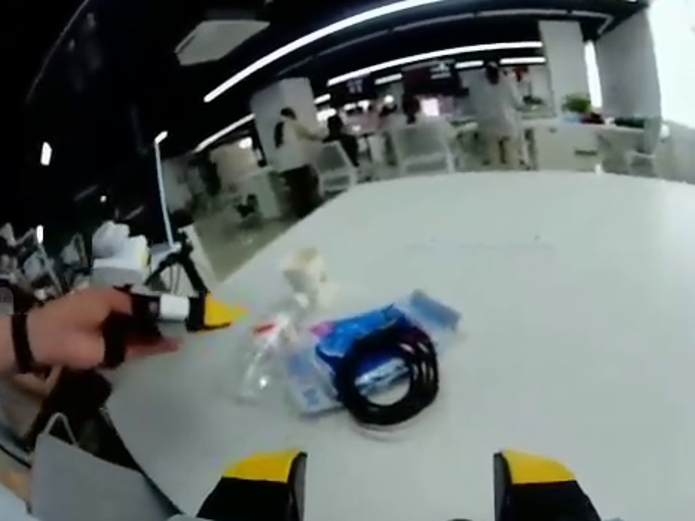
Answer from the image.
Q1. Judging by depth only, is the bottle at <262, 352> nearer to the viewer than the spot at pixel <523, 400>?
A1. No.

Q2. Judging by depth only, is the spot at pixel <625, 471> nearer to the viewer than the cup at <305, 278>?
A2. Yes.

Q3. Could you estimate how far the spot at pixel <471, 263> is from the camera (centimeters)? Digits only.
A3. 49.1

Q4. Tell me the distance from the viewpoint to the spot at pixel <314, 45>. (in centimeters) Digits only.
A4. 404.4

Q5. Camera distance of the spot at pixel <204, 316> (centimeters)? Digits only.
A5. 30.4

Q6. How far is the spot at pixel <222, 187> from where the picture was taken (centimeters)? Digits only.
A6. 492.3

